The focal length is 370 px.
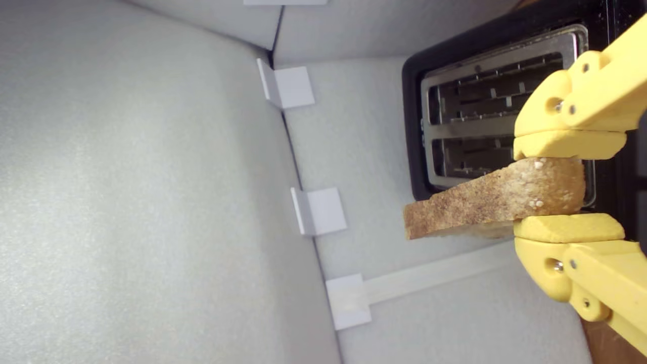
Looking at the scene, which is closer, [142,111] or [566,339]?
[142,111]

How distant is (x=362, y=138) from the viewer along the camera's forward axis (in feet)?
2.244

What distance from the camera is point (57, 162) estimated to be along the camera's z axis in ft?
1.191

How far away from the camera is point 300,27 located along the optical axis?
624 mm

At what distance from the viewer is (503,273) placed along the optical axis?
66.9 cm

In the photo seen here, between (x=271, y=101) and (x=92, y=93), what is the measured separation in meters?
0.292

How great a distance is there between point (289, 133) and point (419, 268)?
319mm

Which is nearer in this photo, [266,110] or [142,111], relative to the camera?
[142,111]

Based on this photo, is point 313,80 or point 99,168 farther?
point 313,80

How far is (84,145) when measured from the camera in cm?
38.4

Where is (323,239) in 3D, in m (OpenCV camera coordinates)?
(0.017, 0.082, 0.606)

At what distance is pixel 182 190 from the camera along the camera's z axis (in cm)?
43.6

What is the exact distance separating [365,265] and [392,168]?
18.5cm

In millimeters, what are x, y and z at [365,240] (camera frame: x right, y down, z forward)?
(86, 86, 623)

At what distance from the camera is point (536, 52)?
0.392 m

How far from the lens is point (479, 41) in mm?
465

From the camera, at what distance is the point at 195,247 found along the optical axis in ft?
1.372

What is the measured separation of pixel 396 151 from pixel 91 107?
0.484 metres

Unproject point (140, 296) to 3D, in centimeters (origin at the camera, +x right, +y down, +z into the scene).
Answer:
(-16.5, 10.3, 36.5)

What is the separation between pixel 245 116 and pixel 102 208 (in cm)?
25.3

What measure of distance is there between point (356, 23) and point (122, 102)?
1.319 ft
